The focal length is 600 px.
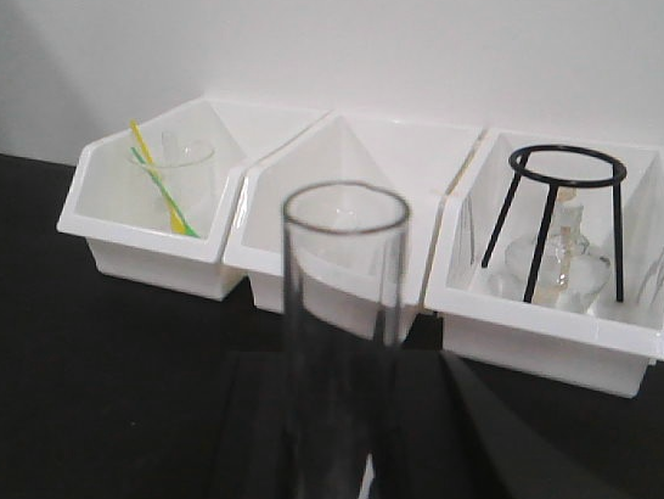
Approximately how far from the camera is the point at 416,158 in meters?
0.606

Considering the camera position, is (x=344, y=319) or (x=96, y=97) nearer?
(x=344, y=319)

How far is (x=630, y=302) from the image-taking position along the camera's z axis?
49.0cm

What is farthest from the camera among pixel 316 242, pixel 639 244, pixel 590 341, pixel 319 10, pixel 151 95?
pixel 151 95

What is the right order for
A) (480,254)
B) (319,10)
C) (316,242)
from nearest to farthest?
(316,242)
(480,254)
(319,10)

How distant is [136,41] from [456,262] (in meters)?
0.464

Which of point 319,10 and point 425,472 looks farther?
point 319,10

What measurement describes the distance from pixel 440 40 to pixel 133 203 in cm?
32.5

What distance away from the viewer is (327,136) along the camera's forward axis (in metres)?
0.594

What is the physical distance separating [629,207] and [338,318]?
0.520 meters

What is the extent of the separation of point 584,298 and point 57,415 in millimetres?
385

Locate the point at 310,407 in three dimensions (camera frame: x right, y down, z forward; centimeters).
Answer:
(-0.3, 2.4, 9.2)

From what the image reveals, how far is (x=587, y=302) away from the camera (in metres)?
0.468

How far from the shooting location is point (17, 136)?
0.819m

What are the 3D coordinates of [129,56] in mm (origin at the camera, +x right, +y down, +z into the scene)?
(-233, -222, 695)

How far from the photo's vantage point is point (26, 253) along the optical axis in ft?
1.945

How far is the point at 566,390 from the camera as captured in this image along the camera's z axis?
42.0 centimetres

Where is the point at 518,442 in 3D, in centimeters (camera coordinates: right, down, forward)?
(2.5, 2.6, 8.2)

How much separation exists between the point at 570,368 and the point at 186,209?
0.353 m

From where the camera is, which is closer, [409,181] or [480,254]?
[480,254]

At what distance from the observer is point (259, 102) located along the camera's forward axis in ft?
2.166

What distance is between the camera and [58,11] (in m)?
0.702

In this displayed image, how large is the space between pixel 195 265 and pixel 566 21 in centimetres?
37.7
